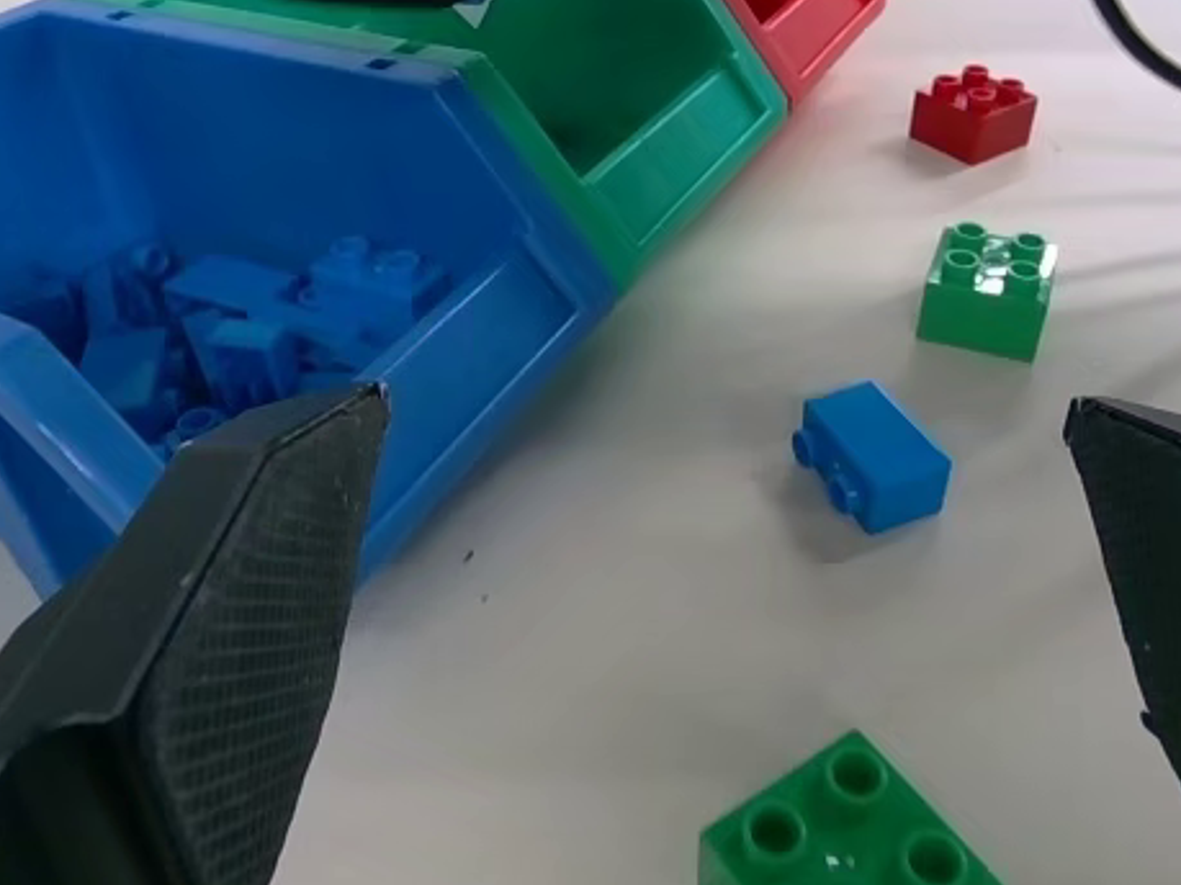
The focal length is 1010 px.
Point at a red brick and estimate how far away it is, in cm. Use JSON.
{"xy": [971, 114], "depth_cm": 35.2}
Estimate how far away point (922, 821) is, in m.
0.149
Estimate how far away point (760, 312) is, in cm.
29.5
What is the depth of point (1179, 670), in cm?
8.1
